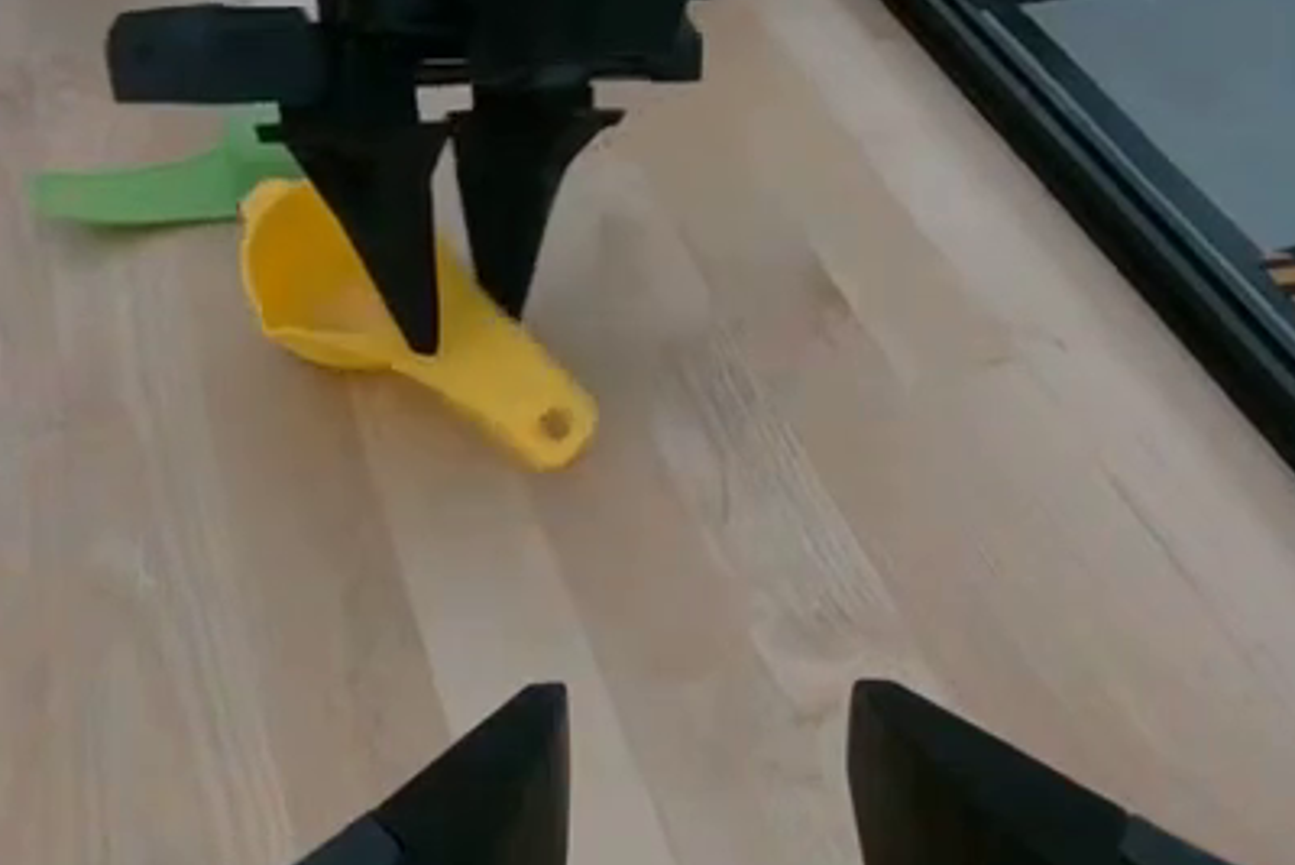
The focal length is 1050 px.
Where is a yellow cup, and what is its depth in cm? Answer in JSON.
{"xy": [503, 380], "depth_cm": 33.0}
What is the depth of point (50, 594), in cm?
31.2
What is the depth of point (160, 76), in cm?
24.9
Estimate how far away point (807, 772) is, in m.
0.291
